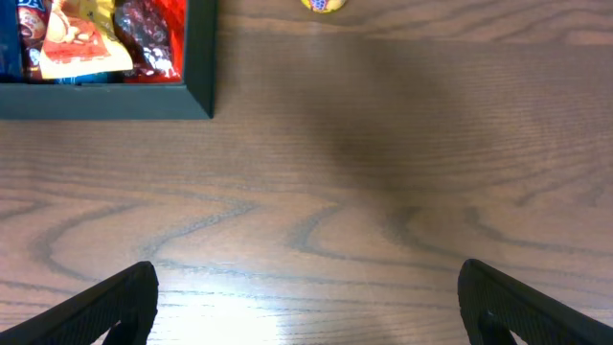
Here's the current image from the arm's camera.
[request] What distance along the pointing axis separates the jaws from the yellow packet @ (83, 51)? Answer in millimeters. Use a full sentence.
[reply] Depth-wise, along the approach, the yellow packet @ (83, 51) lies in front of the fingers by 180 millimeters.
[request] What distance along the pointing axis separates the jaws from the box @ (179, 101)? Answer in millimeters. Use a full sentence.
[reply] Depth-wise, along the approach, the box @ (179, 101) lies in front of the fingers by 188 millimeters.
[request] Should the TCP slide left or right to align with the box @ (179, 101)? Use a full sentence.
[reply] To grasp the box @ (179, 101), the jaws have to slide left.
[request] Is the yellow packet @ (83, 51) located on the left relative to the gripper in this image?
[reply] yes
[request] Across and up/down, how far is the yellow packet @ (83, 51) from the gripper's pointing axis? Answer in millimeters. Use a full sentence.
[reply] The sideways and vertical offset from the gripper's axis to the yellow packet @ (83, 51) is 170 millimeters to the left and 57 millimeters up.
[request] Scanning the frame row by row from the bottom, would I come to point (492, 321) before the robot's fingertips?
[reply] Yes.
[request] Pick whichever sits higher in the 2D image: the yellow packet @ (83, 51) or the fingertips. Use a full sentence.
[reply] In the 2D image, the yellow packet @ (83, 51) appears higher than the fingertips.
